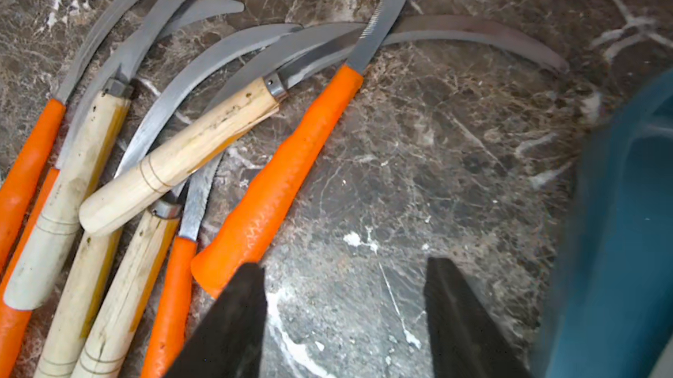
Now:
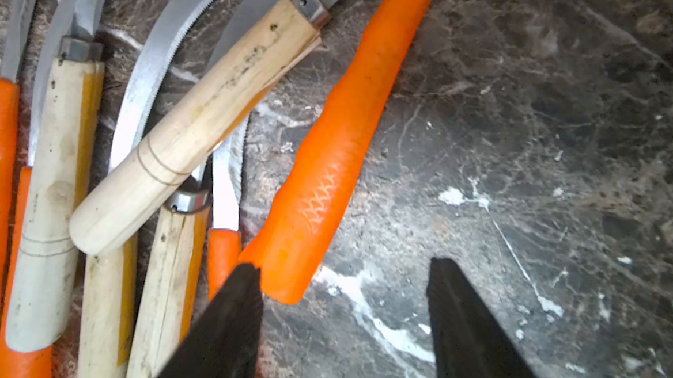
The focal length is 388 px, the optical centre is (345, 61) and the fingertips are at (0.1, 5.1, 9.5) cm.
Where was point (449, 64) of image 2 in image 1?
[363, 141]
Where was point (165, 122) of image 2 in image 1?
[163, 147]
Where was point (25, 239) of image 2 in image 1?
[42, 218]
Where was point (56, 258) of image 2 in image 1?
[60, 237]
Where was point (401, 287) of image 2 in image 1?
[306, 307]
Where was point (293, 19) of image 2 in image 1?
[261, 92]
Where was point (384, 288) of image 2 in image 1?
[294, 306]
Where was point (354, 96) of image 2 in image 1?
[294, 152]
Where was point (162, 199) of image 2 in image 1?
[148, 202]
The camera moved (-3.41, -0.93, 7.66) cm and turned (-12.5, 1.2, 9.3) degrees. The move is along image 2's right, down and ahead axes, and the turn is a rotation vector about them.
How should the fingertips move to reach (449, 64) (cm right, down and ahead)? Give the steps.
Same point in image 1: (363, 141)
Lens distortion: small
With the camera's turn undone = (363, 141) rotated by (12.5, -1.2, -9.3) degrees = (360, 52)
Shift in x = 360 - 449 = -89 px
Pixels from centre = 360 - 345 = 15 px
Depth = (focal length * move right - pixels from centre * move ahead) / shift = (388 * (-3.41) - 15 * 7.66) / (-89) = (-1323.08 - 114.9) / (-89) = -1437.98 / (-89) = 16.2 cm
Right of the camera = (x - centre x) * depth / focal length = (449 - 345) * 16.2 / 388 = 4.3 cm
Down from the camera = (y - centre y) * depth / focal length = (64 - 61) * 16.2 / 388 = 0.1 cm
Offset = (right, down, depth) - fingertips = (4.3, 0.1, 16.2) - (0.1, 5.1, 9.5) = (4.2, -5.0, 6.7) cm
Would the fingertips close on that exact spot? no
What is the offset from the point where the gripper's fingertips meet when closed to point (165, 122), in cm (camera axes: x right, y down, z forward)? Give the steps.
Same point in image 1: (163, 147)
Lens distortion: small, but non-square pixels can throw off triangulation
Estimated depth ~ 15.5 cm
Right of the camera = (x - centre x) * depth / focal length = (165 - 345) * 15.5 / 388 = -7.2 cm
Down from the camera = (y - centre y) * depth / focal length = (122 - 61) * 15.5 / 388 = 2.4 cm
Offset = (right, down, depth) - fingertips = (-7.2, 2.4, 15.5) - (0.1, 5.1, 9.5) = (-7.3, -2.7, 6.0) cm
Would the fingertips close on that exact spot? no
